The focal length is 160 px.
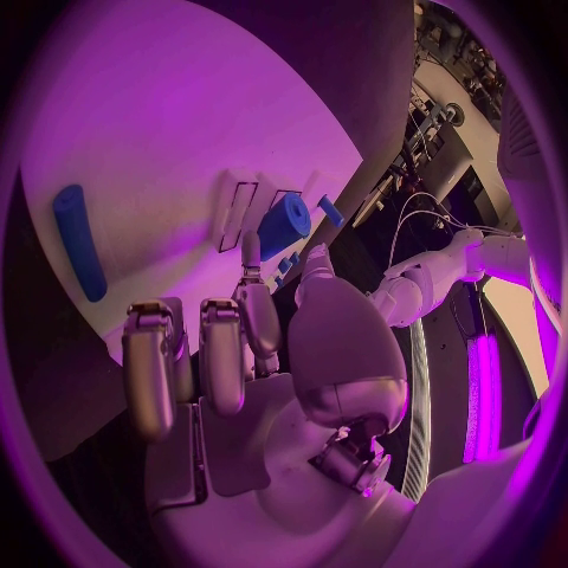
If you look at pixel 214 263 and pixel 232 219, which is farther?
pixel 214 263

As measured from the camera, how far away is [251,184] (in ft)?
0.328

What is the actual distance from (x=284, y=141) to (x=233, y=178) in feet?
0.168

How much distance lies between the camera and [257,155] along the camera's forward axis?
0.101 meters

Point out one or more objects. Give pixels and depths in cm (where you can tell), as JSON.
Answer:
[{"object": "short blue cylinder", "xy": [284, 224], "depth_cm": 11.8}, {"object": "long blue rod", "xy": [78, 240]}]

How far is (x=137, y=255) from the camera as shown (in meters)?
0.079

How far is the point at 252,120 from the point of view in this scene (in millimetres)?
77

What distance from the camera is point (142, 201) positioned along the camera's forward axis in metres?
0.062

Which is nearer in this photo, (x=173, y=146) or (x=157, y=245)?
(x=173, y=146)

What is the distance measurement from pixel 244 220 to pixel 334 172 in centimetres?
16.6

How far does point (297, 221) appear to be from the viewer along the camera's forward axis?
0.120m

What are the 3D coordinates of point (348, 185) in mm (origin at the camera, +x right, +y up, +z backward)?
(150, 172, -304)

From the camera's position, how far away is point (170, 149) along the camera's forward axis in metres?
0.057

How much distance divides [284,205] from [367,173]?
1.216ft

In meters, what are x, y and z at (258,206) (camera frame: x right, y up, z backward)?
(-0.017, 0.049, -0.120)

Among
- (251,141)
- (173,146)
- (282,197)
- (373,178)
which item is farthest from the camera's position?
(373,178)

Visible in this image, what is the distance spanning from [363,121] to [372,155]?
0.159 m

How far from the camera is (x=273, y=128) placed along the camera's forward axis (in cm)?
9.2
